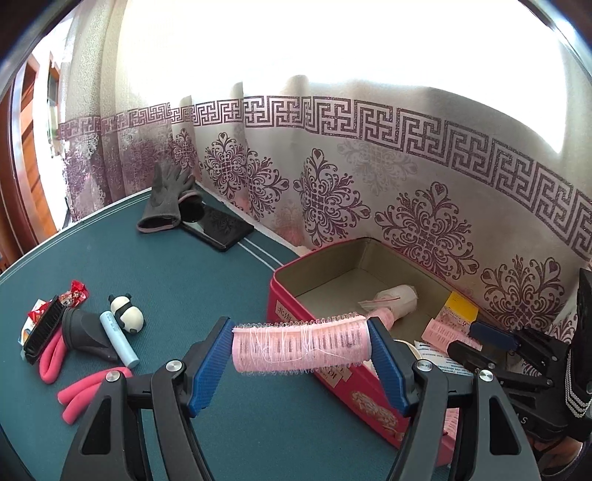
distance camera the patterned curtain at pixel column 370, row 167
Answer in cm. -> It's 24.8cm away.
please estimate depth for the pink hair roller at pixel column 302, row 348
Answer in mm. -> I'd estimate 106mm.
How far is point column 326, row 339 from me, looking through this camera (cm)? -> About 10.5cm from the camera.
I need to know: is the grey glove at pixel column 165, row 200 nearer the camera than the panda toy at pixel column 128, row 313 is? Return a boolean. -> False
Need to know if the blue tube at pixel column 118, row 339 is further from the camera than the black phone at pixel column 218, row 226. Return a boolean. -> False
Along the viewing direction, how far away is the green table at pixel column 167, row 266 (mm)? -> The camera is 290mm from the green table at pixel column 167, row 266.
